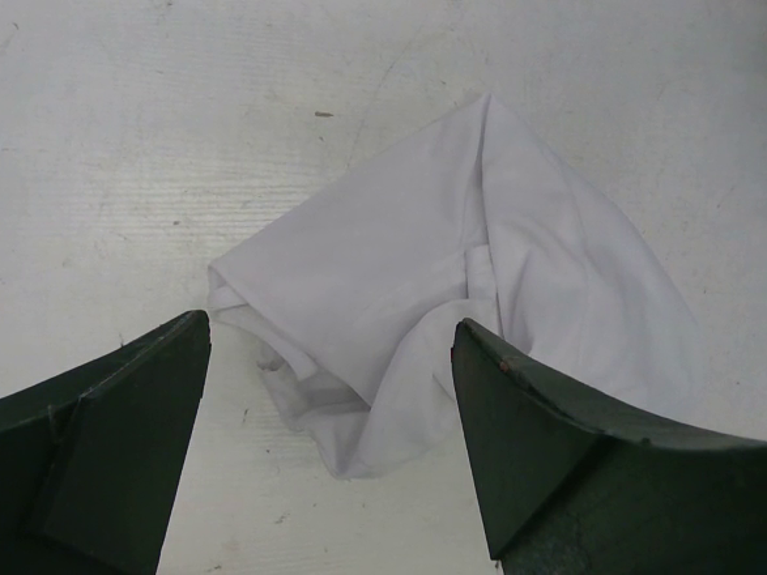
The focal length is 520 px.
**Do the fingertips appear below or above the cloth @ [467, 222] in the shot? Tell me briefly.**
In the shot, the fingertips are below the cloth @ [467, 222].

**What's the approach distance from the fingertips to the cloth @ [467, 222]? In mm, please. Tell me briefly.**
Roughly 178 mm.

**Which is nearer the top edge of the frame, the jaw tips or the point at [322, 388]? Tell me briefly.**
The jaw tips are nearer the top of the frame than the point at [322, 388].

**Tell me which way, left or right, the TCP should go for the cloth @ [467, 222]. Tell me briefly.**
right

